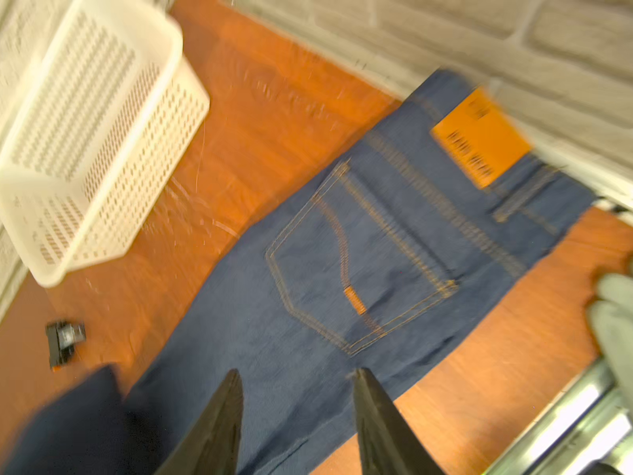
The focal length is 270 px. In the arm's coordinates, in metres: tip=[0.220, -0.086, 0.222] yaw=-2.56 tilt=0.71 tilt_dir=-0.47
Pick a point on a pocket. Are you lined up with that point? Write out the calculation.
Pocket: pixel (359, 279)
Where the gripper would land, going straight down: (368, 308)
Offset right in the image ≈ -0.008 m
Offset up in the image ≈ 0.027 m
Image right, in the arm's axes = (cos(yaw), sin(yaw)) = (cos(-2.56), sin(-2.56)) = (-0.836, -0.549)
Image up, in the arm's axes = (-sin(yaw), cos(yaw)) = (0.549, -0.836)
Move = offset right · image right + offset up · image up = -0.008 · (-0.836, -0.549) + 0.027 · (0.549, -0.836) = (0.022, -0.018) m
New position = tip + move = (0.220, -0.086) + (0.022, -0.018) = (0.242, -0.104) m
Distance to move = √(0.022² + (-0.018)²) = 0.028 m
Lined up (within 0.02 m)? 0.028 ≥ 0.02, so no
